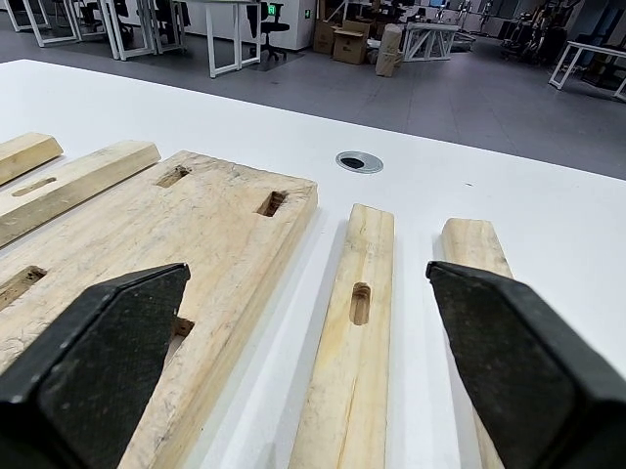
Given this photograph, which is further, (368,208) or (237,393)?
(368,208)

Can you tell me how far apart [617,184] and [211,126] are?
0.536m

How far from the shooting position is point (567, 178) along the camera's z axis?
37.8 centimetres

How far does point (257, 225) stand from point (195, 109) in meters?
0.325

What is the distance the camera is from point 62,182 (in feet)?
0.753

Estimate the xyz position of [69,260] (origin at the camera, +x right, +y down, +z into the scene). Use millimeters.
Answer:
(-134, 4, 166)

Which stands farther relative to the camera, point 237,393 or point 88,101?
point 88,101

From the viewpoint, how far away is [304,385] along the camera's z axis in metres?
0.152

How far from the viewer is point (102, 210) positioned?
202mm

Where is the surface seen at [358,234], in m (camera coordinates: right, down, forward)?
(0.035, -0.013, 0.218)

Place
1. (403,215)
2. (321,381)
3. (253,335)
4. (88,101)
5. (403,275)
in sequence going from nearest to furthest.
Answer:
(321,381) < (253,335) < (403,275) < (403,215) < (88,101)

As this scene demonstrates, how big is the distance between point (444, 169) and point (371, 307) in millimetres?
272

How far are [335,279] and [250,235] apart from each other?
2.51 inches

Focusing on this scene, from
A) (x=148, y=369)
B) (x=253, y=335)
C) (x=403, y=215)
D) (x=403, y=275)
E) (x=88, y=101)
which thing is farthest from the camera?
(x=88, y=101)

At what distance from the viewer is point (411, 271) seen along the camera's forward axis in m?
0.224

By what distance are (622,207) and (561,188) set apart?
0.065 meters

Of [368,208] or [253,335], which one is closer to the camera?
[253,335]

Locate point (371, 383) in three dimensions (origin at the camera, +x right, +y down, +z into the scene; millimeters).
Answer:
(27, 59, 135)

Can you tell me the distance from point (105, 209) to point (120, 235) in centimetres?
3.4

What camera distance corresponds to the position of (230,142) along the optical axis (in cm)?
36.7

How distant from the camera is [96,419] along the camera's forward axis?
0.185ft

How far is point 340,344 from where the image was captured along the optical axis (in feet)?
0.489

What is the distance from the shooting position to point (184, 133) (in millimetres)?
371
